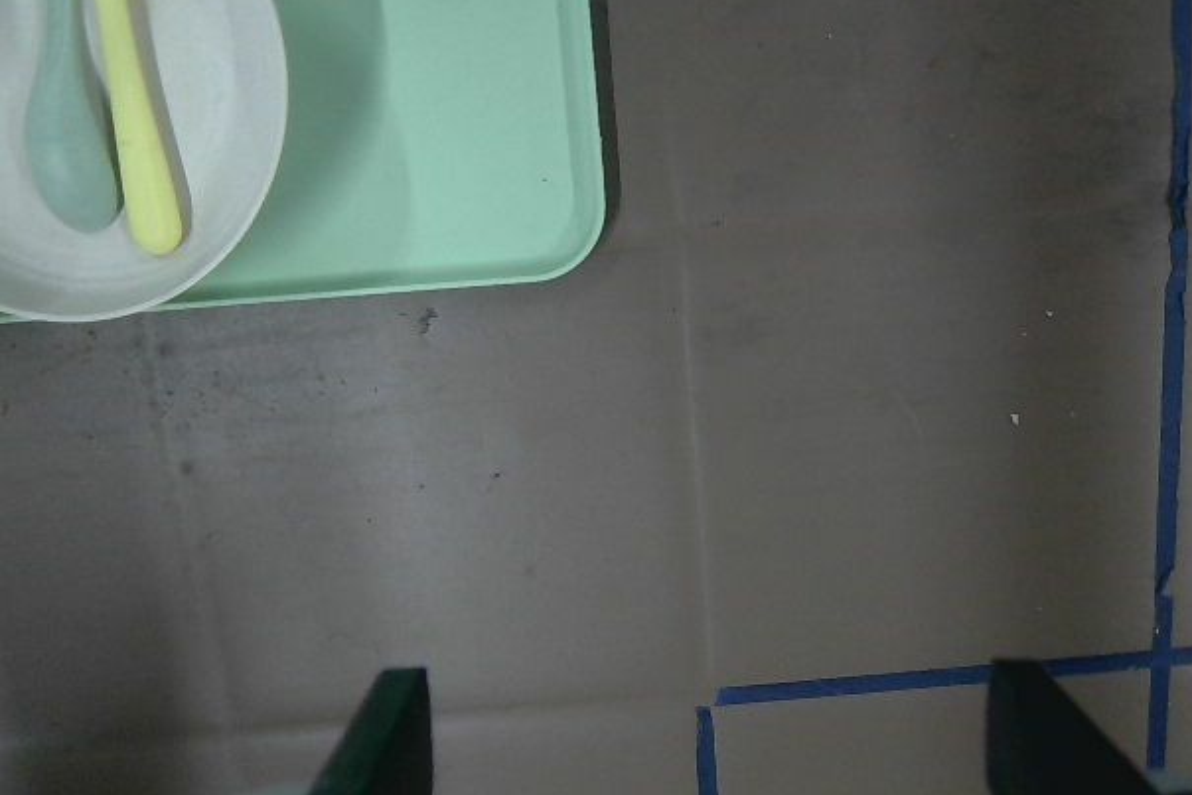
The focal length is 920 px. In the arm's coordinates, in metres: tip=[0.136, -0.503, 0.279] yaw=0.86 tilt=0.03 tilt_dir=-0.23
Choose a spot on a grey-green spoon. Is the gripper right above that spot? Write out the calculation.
Grey-green spoon: pixel (68, 146)
Where the gripper would land: (656, 399)
Error right in the picture ≈ -0.261 m
Error up in the picture ≈ 0.124 m
Picture right, in the arm's axes = (cos(yaw), sin(yaw)) = (cos(0.86), sin(0.86)) = (0.652, 0.758)
Picture up, in the arm's axes = (-sin(yaw), cos(yaw)) = (-0.758, 0.652)
Move = error right * picture right + error up * picture up = -0.261 * (0.652, 0.758) + 0.124 * (-0.758, 0.652) = (-0.264, -0.117) m
Goal = tip + move = (0.136, -0.503) + (-0.264, -0.117) = (-0.128, -0.620) m
Distance to move = sqrt((-0.264)^2 + (-0.117)^2) = 0.289 m
Lined up (within 0.02 m)? 0.289 >= 0.02, so no
